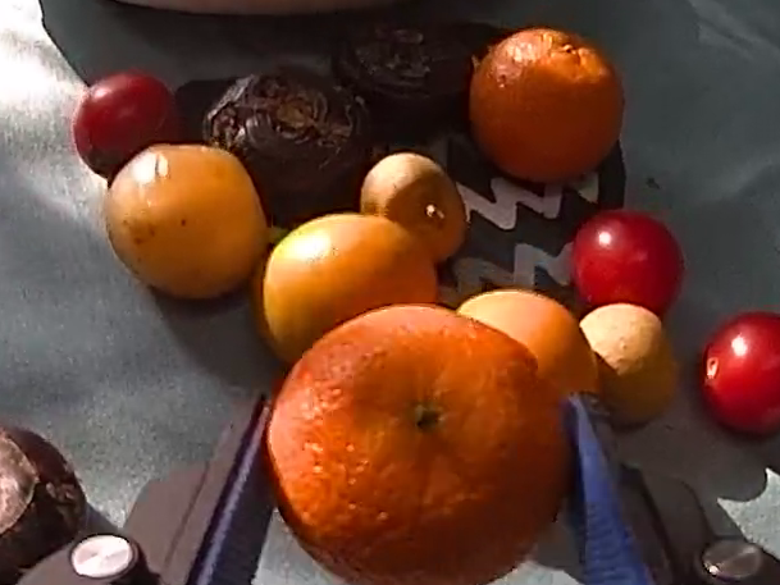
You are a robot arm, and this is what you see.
1. Which object is physically narrower, the red fruit at (760, 369) or the orange at (418, 456)?
The red fruit
2. Is the orange at (418, 456) a place that the red fruit at (760, 369) reaches by moving closer to the camera or farther from the camera?
Closer
3. What horizontal direction, left or right, takes the orange at (418, 456) to the red fruit at (760, 369) in this picture?
Right
